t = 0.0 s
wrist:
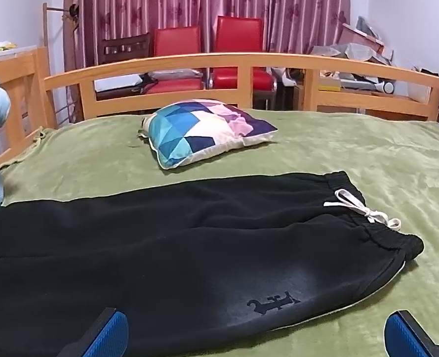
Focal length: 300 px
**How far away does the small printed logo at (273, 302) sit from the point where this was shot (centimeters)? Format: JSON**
{"result_cm": 38.0}

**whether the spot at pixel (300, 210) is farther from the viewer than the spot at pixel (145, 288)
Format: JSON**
{"result": true}

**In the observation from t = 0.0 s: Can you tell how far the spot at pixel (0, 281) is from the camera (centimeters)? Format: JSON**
{"result_cm": 40.4}

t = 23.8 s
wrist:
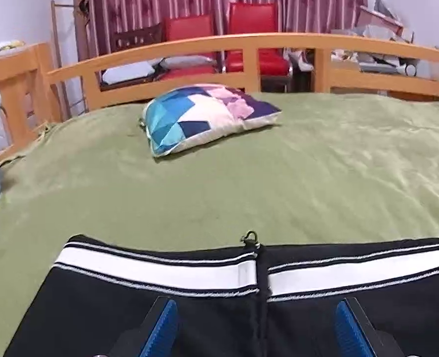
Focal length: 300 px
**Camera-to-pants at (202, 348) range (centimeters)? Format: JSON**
{"result_cm": 25.6}

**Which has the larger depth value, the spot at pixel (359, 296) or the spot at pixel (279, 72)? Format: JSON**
{"result": "spot at pixel (279, 72)"}

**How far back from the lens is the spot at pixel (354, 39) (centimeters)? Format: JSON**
{"result_cm": 100.8}

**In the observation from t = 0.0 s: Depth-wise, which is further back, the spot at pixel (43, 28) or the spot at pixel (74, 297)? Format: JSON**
{"result": "spot at pixel (43, 28)"}

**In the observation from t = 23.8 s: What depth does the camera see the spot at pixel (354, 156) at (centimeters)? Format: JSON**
{"result_cm": 64.5}

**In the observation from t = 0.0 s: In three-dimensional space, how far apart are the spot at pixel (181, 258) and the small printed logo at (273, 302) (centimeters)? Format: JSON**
{"result_cm": 14.8}

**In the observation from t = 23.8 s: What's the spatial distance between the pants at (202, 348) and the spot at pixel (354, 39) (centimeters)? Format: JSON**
{"result_cm": 115.7}

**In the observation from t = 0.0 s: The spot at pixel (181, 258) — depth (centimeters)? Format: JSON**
{"result_cm": 43.3}

